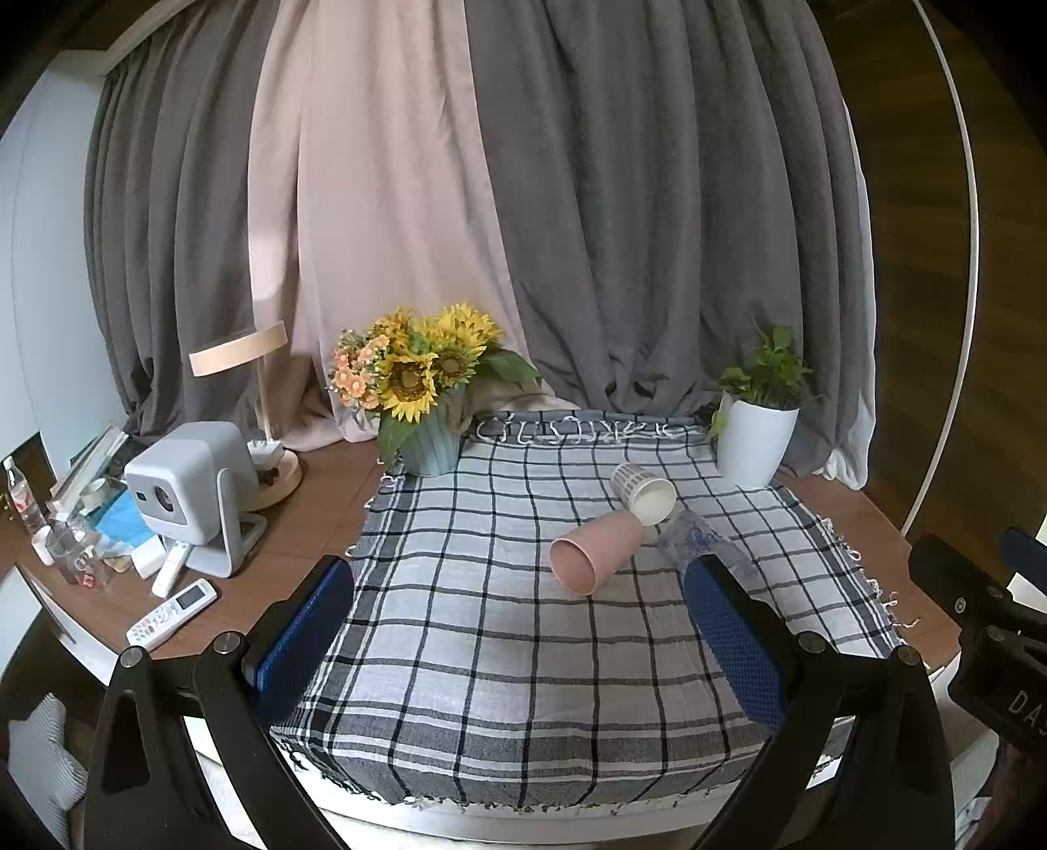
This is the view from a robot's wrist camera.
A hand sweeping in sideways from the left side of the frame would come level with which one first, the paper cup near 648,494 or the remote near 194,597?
the remote
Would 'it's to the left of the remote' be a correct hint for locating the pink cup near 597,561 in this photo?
no
